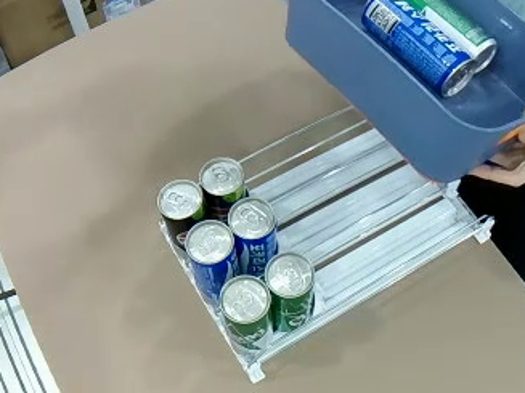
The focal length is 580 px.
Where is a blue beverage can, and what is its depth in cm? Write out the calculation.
Location: (252, 220)
Endpoints: (236, 242), (275, 232)
Apparent size = sqrt((275 - 236)^2 + (242 - 232)^2) = 40 px
Real size ≈ 4.3 cm
Distance = focal length * real size / apparent size = 580 * 4.3 / 40 = 62.4 cm
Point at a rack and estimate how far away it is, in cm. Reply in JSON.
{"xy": [357, 209], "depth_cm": 78.2}
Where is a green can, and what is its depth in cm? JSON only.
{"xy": [459, 28], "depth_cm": 56.8}
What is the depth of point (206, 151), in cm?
80.6
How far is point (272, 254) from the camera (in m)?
0.653
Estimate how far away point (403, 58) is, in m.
0.575
